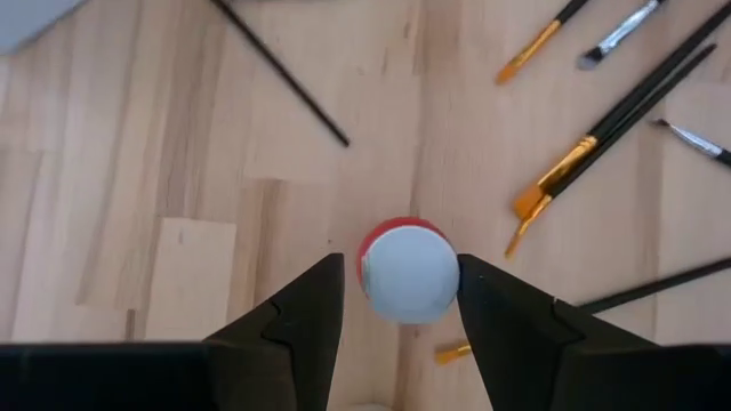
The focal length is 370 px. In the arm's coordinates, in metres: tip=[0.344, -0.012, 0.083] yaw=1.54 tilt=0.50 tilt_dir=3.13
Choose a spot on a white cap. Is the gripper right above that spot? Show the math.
White cap: at (408, 274)
Where the gripper would land: (402, 273)
Gap right in the picture ≈ 0.000 m
Gap up in the picture ≈ 0.000 m
Picture right, in the arm's axes = (cos(yaw), sin(yaw)) = (cos(1.54), sin(1.54)) = (0.031, 1.000)
Picture up, in the arm's axes = (-sin(yaw), cos(yaw)) = (-1.000, 0.031)
Move = gap right × picture right + gap up × picture up = 0.000 × (0.031, 1.000) + 0.000 × (-1.000, 0.031) = (0.000, 0.000) m
Goal = tip + move = (0.344, -0.012) + (0.000, 0.000) = (0.344, -0.012) m
Length of the move = √(0.000² + 0.000²) = 0.000 m
Lined up (within 0.02 m)? 0.000 < 0.02, so yes
